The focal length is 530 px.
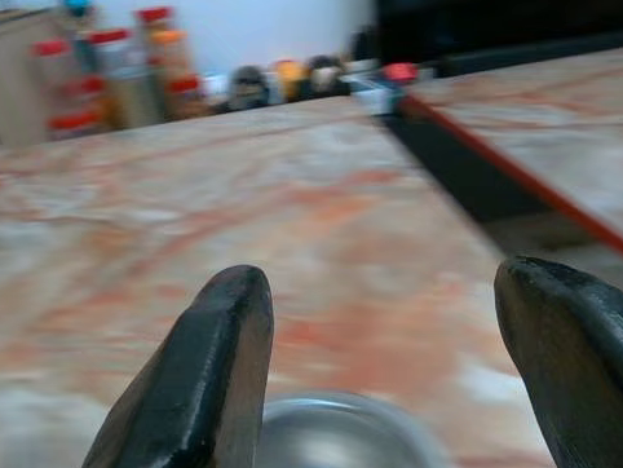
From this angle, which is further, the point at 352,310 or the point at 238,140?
the point at 238,140

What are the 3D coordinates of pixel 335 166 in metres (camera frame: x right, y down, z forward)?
(0.028, -0.081, 0.622)

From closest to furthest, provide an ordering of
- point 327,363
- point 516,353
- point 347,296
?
point 516,353
point 327,363
point 347,296

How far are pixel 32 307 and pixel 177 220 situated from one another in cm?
16.1

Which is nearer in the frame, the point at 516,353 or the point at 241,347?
the point at 241,347

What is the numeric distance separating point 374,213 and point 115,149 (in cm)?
51.3

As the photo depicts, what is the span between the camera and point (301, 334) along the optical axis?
35.9cm

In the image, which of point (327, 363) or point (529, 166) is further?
point (529, 166)

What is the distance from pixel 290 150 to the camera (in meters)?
0.71

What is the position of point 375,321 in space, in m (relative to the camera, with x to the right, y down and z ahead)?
(0.045, 0.061, 0.361)

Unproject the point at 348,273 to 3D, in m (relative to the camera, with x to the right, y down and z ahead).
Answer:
(0.030, 0.032, 0.418)

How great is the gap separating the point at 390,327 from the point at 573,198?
244 mm

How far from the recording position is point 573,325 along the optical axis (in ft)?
0.23

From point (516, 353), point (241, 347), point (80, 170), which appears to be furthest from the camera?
point (80, 170)

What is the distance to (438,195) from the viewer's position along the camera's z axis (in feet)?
1.70

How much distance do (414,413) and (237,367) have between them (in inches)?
9.47

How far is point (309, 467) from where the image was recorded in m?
0.25

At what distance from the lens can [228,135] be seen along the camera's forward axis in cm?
82.4

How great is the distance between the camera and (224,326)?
7.3 cm

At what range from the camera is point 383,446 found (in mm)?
232

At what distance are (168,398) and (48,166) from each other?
857 millimetres

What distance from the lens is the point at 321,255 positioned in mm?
447

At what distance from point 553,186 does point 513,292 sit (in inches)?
17.94
